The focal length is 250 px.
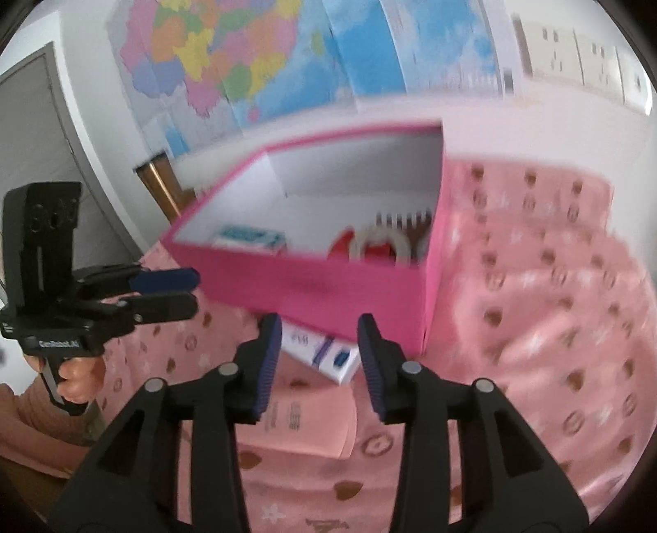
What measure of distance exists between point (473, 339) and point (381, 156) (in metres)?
0.26

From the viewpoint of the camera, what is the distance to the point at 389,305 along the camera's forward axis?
5.60 inches

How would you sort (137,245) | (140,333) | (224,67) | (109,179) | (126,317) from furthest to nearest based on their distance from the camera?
(137,245)
(109,179)
(224,67)
(140,333)
(126,317)

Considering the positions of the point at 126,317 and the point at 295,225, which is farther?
the point at 295,225

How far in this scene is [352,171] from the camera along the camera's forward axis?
356mm

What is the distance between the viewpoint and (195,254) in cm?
22.5

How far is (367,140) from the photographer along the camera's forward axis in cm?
31.0

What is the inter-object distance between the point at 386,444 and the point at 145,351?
31.5 cm

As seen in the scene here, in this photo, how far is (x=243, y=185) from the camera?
37.2 cm

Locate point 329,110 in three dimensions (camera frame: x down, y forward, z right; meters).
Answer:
(-0.225, 0.338, 0.017)

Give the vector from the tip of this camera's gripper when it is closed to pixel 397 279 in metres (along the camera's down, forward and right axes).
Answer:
(-0.025, -0.006, 0.039)

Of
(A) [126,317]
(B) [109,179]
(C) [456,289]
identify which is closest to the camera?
(A) [126,317]

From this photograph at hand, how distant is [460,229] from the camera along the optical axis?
10.59 inches

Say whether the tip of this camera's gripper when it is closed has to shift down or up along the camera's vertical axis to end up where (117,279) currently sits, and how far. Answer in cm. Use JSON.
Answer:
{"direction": "up", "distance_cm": 1.9}

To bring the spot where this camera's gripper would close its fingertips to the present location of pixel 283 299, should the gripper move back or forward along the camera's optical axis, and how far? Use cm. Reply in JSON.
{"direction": "forward", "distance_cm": 7.3}

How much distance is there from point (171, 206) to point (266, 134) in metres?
0.27

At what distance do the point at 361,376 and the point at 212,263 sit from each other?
0.533 feet

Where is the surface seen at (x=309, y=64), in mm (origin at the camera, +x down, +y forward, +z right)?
(-287, 294, -14)

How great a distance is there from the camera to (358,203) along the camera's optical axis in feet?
1.19

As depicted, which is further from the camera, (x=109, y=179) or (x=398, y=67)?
(x=109, y=179)

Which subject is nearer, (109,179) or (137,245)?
(109,179)

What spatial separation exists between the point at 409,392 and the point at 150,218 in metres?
1.31

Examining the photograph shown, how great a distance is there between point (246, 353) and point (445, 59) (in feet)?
1.17

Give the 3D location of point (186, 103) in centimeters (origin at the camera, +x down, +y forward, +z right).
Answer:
(-35.6, 44.2, -30.4)

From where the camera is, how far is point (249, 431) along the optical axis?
5.95 inches

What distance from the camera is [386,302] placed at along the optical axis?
0.14 m

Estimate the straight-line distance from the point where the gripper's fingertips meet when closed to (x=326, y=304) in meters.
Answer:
0.05
